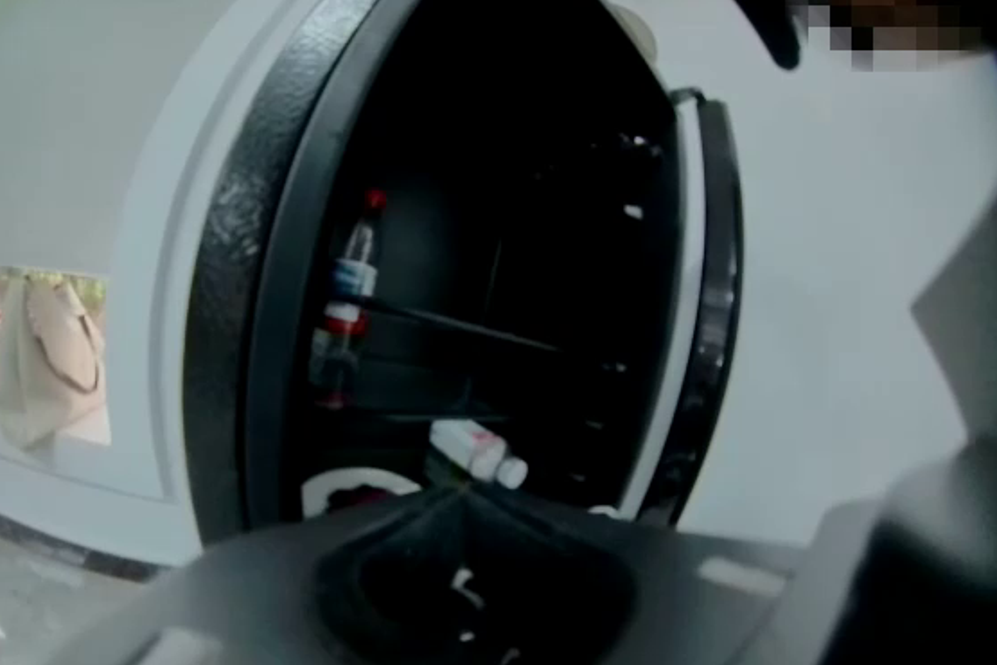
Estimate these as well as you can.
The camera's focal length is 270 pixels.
the white bottle at column 467, row 443 grip opening ... 6.7 centimeters
